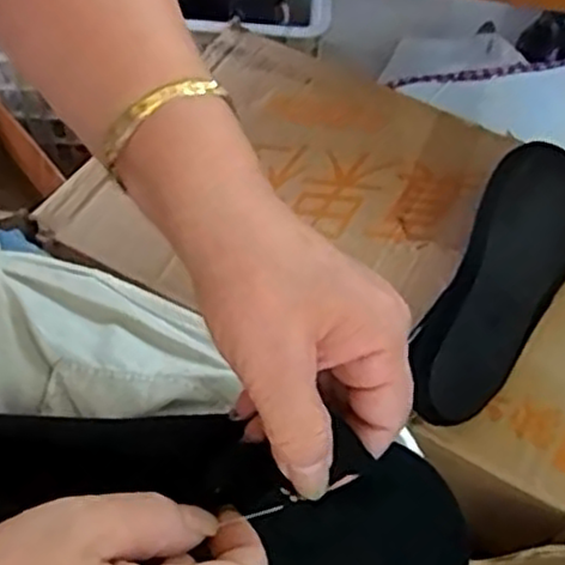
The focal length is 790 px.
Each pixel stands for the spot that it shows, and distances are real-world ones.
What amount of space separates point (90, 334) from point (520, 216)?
0.37 metres

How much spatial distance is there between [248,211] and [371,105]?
1.679ft

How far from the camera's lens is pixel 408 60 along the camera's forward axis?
1.23 metres

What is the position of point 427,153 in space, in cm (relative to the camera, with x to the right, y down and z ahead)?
(13.0, -11.5, 72.2)

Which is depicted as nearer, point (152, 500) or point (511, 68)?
point (152, 500)

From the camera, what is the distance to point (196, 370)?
39.1 cm

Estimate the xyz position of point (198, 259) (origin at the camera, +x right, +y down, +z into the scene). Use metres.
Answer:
(-0.031, -0.008, 0.288)

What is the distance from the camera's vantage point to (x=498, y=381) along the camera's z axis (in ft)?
1.98

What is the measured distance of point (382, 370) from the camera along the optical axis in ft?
0.95

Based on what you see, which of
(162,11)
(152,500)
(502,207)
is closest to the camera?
(152,500)

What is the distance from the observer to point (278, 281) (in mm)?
278

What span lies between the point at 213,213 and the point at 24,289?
0.20 metres

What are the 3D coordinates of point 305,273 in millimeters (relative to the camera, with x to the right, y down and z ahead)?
(8, -3, 280)

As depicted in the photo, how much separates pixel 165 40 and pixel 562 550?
1.435 ft

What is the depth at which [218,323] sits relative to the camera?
0.28 m

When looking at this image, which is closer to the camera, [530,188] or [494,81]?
[530,188]

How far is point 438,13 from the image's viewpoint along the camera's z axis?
123.6 centimetres

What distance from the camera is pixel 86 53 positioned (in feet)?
1.02

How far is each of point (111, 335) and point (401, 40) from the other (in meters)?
0.96

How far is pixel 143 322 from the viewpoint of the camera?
42.9 centimetres

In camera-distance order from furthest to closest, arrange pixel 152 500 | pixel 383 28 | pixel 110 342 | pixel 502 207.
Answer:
pixel 383 28, pixel 502 207, pixel 110 342, pixel 152 500

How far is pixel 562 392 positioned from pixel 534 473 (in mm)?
65

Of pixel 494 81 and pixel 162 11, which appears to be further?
pixel 494 81
